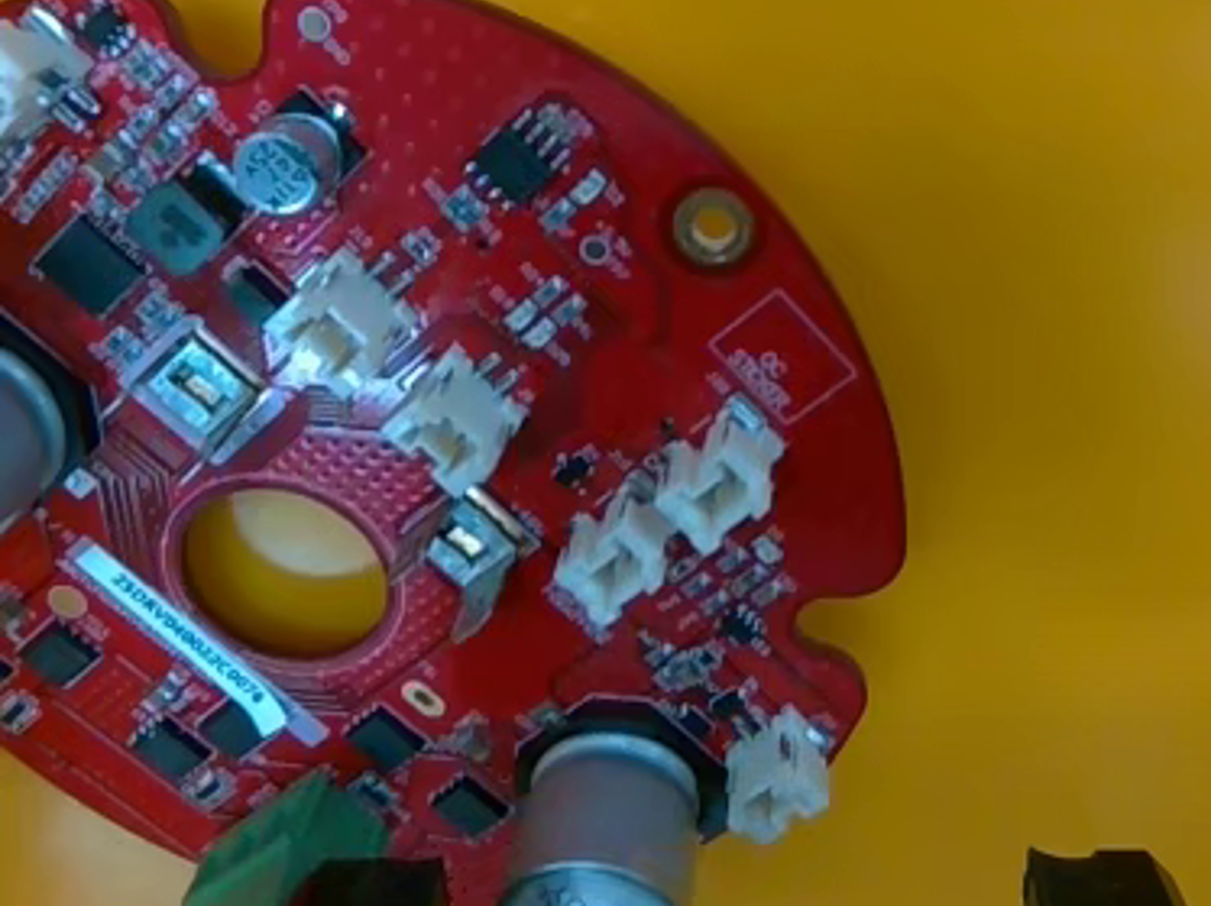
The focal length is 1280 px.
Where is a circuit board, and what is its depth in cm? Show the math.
Location: (574, 402)
Opposite edges: (72, 449), (892, 449)
Span in the image = 892 - 72 = 820 px
Physical span ~ 6.5 cm
Distance from the camera = focal length * physical span / span in the image = 1280 * 6.5 / 820 = 10.1 cm
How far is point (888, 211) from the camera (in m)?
0.110
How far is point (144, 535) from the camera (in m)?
0.107
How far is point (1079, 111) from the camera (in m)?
0.108
